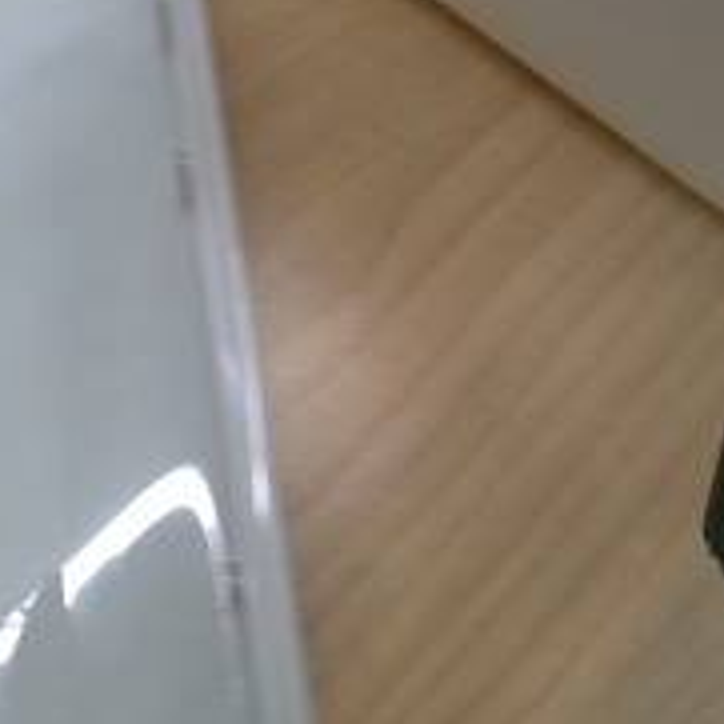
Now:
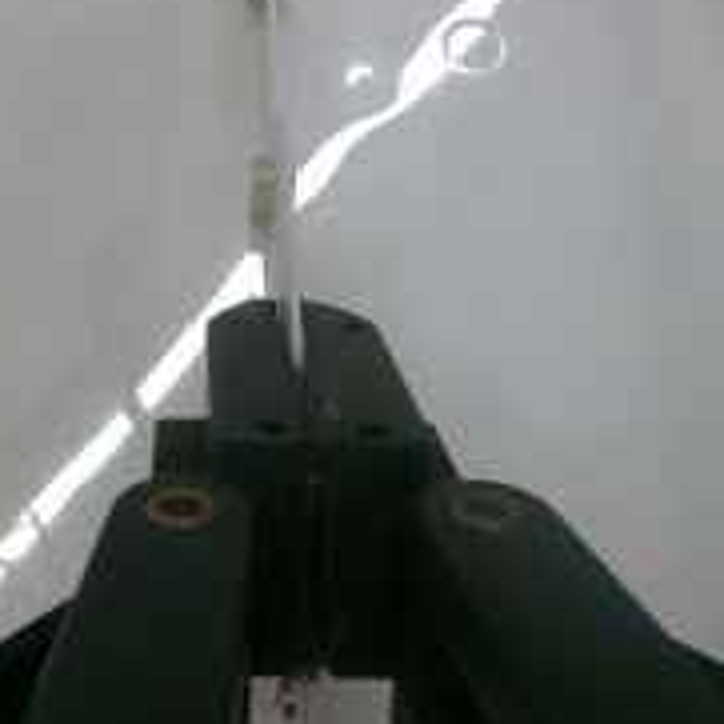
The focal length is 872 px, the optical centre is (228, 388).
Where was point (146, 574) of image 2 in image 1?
on the gripper
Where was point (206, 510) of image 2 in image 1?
on the gripper
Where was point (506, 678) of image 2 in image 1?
on the gripper
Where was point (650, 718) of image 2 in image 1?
on the gripper
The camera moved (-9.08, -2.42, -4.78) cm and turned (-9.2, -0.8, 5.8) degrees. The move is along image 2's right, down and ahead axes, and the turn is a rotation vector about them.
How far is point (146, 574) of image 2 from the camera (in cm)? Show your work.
Same point in image 1: it moves with the camera, so can't triangulate
Estimated depth ≈ 7.0 cm
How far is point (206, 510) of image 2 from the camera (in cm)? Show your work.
Same point in image 1: it moves with the camera, so can't triangulate
Estimated depth ≈ 7.9 cm
